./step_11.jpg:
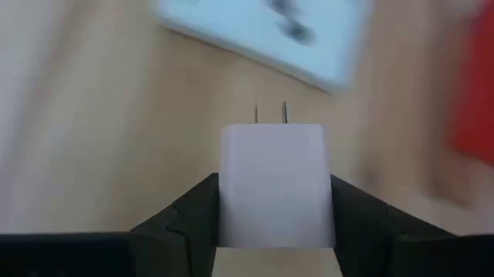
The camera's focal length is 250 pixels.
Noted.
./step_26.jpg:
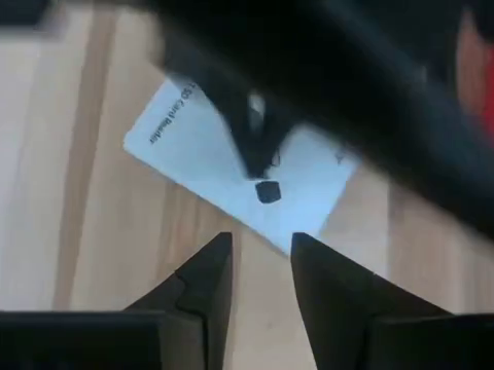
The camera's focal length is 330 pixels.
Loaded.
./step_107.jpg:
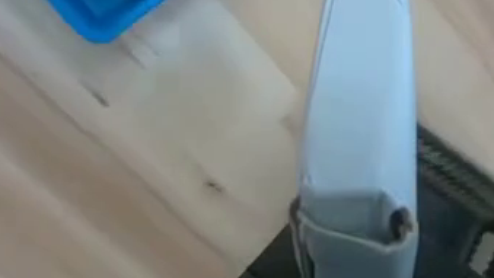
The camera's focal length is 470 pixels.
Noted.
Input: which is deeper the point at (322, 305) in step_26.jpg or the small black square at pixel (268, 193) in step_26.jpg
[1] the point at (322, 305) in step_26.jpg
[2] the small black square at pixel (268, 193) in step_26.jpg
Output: 2
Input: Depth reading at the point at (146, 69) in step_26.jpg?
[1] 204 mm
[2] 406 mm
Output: 1
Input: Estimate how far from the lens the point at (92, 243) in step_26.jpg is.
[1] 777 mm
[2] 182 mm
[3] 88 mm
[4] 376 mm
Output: 2
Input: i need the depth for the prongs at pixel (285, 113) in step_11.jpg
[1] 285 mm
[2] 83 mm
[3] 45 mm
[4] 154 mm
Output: 4
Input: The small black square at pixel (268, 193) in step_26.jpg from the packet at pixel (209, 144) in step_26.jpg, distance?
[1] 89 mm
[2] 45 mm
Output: 2
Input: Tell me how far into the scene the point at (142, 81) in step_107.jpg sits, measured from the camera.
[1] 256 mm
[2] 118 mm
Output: 1
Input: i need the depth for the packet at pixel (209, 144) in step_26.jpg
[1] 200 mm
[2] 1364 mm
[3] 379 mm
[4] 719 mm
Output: 1
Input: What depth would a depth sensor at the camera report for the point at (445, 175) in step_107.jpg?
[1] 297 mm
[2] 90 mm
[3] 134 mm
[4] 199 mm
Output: 1
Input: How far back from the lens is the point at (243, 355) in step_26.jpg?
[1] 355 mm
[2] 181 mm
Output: 2
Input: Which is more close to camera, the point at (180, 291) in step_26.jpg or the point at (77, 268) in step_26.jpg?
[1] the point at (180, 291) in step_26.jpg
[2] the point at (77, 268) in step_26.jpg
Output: 1
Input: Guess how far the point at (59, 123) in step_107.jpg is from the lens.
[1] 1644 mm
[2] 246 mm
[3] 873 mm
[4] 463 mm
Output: 2
